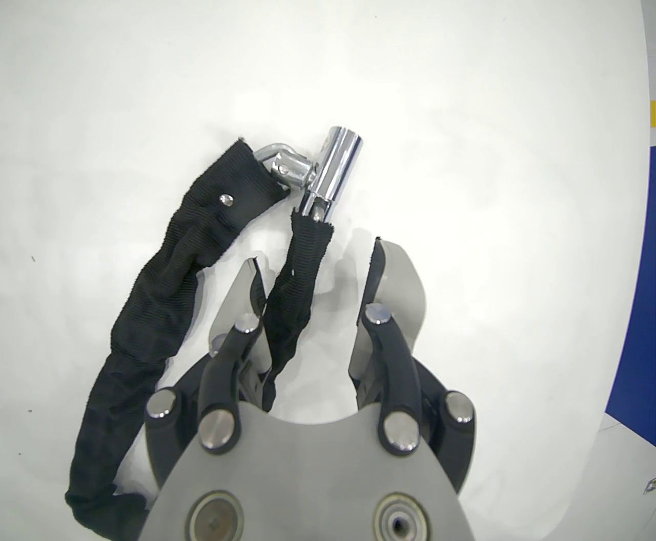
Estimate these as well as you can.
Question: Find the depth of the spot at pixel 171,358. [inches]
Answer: 6

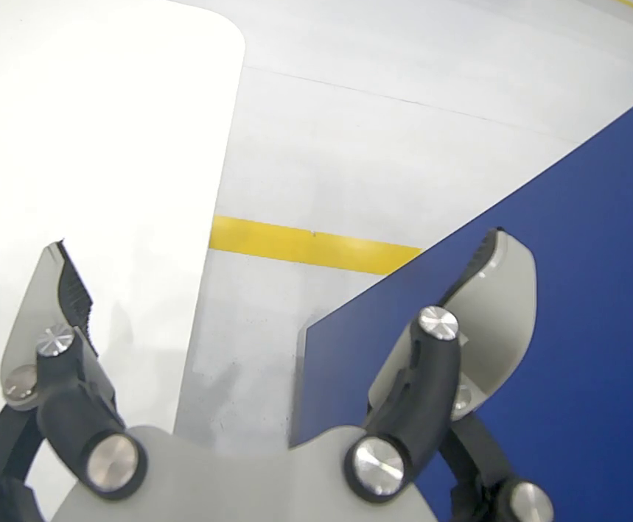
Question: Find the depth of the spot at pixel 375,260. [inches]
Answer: 41

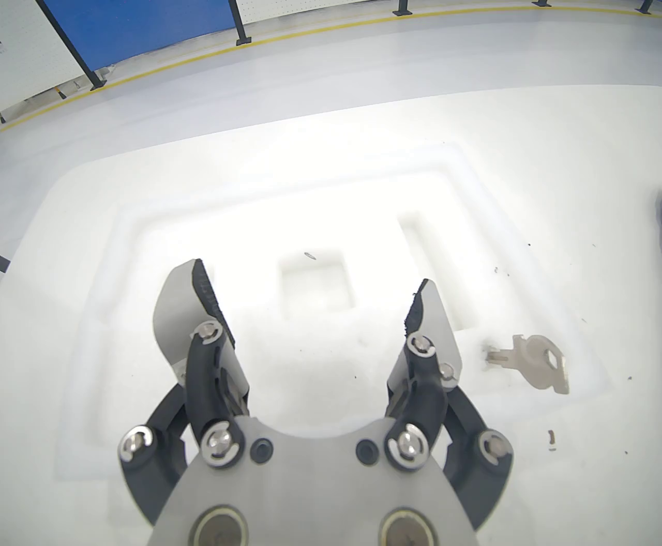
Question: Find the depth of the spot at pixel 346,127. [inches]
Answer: 12

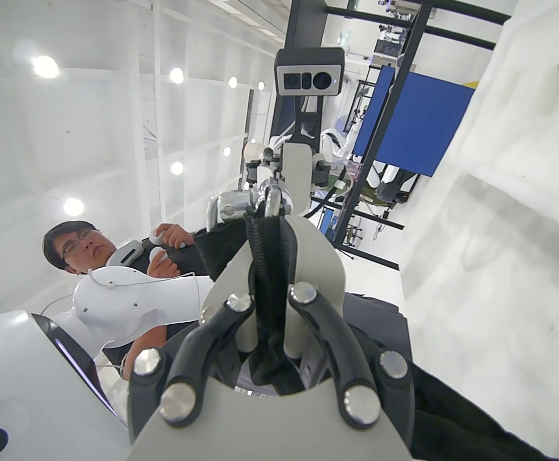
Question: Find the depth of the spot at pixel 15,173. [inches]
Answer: 116

